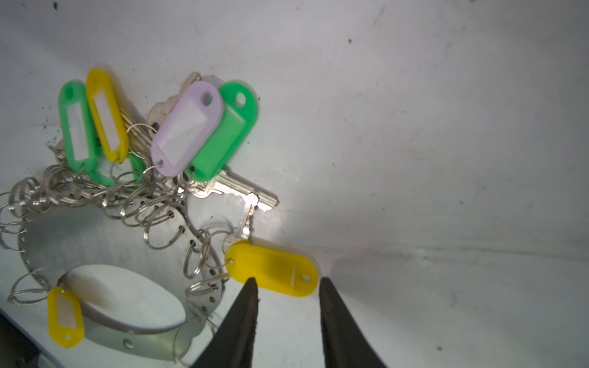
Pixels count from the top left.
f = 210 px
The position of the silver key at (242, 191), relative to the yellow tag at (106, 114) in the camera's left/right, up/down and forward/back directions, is 73 mm right, 37 mm down and 6 mm back.
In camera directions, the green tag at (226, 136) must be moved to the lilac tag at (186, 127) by 19 mm left, 4 mm up and 2 mm forward.
